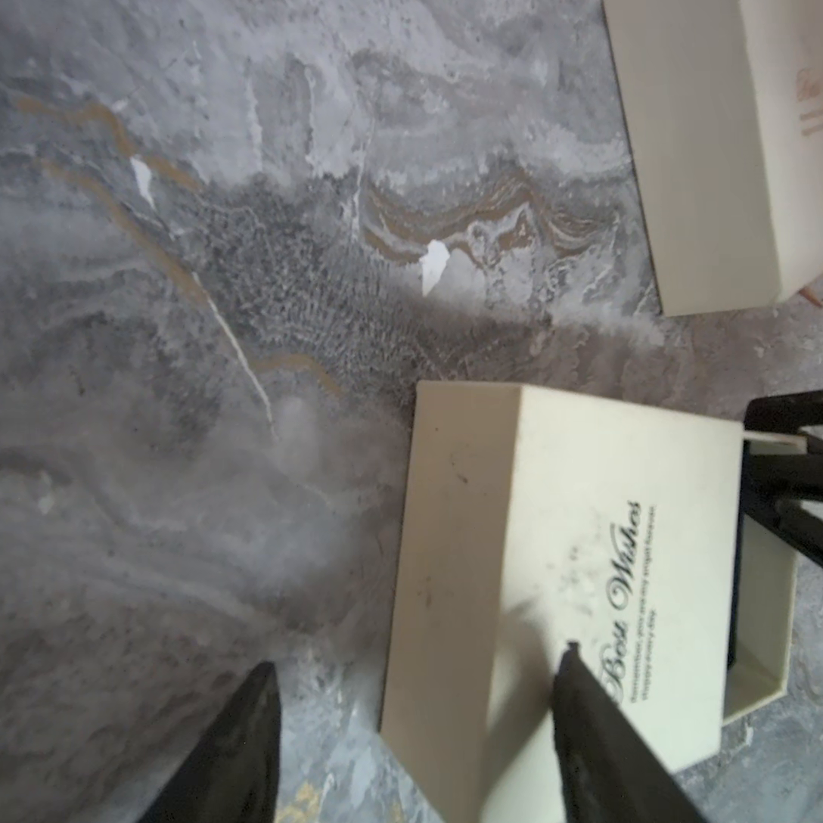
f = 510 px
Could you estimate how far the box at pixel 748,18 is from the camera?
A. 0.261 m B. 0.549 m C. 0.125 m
C.
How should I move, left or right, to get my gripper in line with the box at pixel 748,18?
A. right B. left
A.
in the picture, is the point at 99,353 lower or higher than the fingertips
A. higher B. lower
A.
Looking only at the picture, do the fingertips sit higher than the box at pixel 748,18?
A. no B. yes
A.
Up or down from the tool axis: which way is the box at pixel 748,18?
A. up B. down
A.
